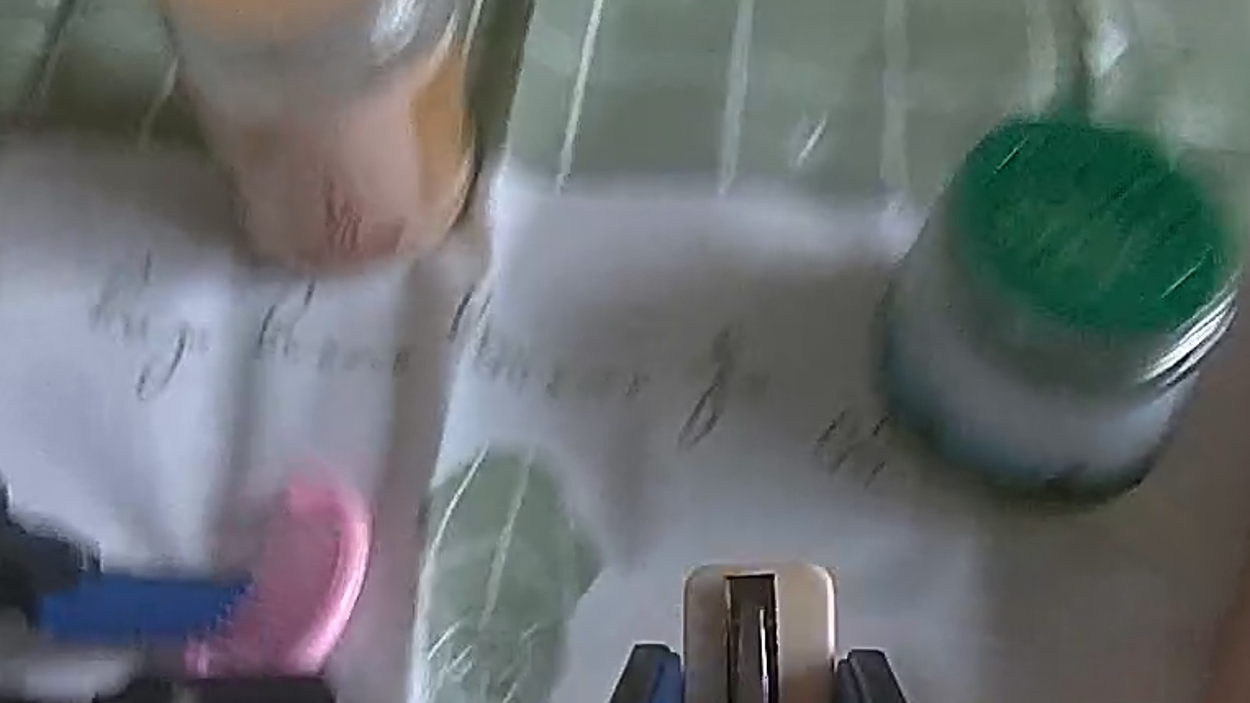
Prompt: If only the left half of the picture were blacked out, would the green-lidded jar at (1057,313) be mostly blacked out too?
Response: no

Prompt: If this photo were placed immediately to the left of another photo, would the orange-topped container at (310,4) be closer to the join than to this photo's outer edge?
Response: no

